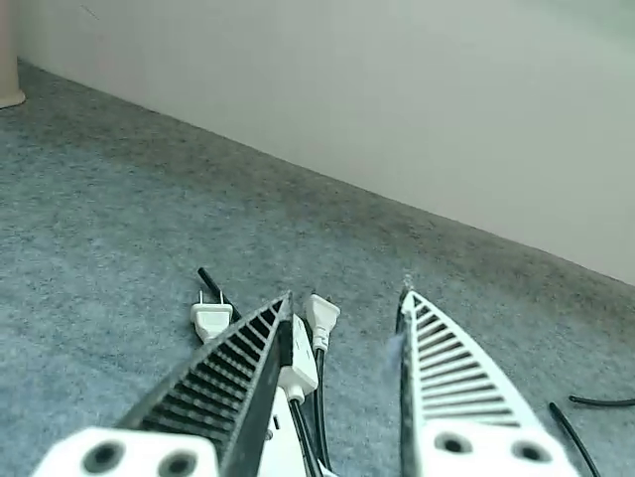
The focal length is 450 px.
**Question:** Let me know the depth of the side plug at column 211, row 320.
**Answer:** 24.8 cm

**Question:** the depth at the point at column 392, row 214?
**Answer:** 42.7 cm

**Question:** the depth at the point at column 15, row 211?
**Answer:** 28.7 cm

